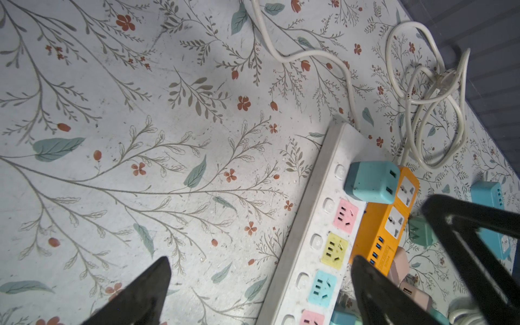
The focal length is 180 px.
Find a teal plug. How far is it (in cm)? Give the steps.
Location: (372, 177)
Endpoints: (367, 201), (376, 161)
Apparent size = √((376 - 367)² + (201 - 161)²) = 41 px
Actual size ≈ 4.3 cm
Distance = focal length × actual size / apparent size = 180 × 4.3 / 41 = 18.9 cm
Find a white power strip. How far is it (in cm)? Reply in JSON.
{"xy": [306, 283], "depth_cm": 20.3}
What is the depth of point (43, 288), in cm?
14.4
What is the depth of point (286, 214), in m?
0.231
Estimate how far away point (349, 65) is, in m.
0.278
